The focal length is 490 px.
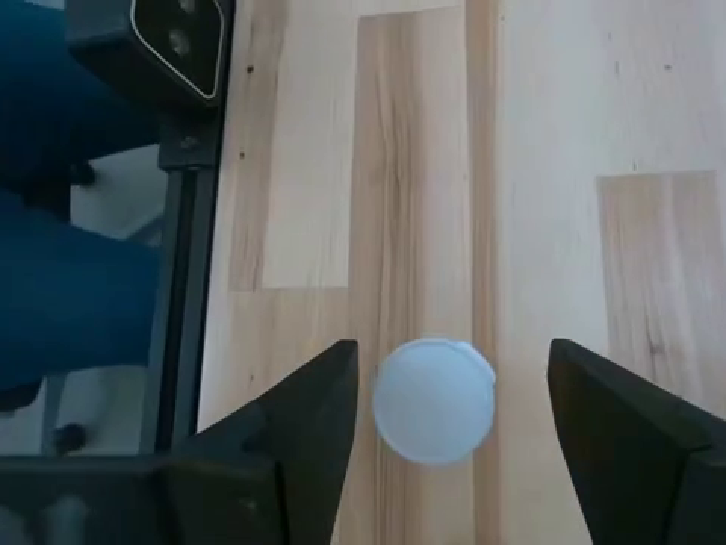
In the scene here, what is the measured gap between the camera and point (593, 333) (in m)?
0.154

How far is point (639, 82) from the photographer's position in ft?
0.546

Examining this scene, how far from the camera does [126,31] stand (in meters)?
0.155

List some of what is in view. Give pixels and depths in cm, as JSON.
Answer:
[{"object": "white-capped medicine bottle", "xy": [434, 400], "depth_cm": 9.9}]

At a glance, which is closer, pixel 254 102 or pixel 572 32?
pixel 572 32

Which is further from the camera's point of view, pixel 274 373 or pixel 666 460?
pixel 274 373

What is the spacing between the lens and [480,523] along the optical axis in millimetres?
152

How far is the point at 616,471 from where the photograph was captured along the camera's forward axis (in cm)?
7.3

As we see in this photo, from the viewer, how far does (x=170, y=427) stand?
0.599ft

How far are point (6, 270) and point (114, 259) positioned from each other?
0.319 feet

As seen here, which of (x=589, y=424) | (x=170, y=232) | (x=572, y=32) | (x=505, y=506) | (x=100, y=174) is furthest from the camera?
(x=100, y=174)

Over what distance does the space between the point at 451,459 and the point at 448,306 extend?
2.99 inches

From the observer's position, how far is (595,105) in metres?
0.169

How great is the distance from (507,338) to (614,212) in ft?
0.184

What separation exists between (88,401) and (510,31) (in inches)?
46.77

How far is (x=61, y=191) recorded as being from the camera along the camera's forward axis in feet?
2.269

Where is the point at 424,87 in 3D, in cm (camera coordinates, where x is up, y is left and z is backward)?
(7.0, -2.4, -18.6)

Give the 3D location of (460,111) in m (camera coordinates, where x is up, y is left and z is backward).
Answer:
(0.060, -0.037, -0.180)
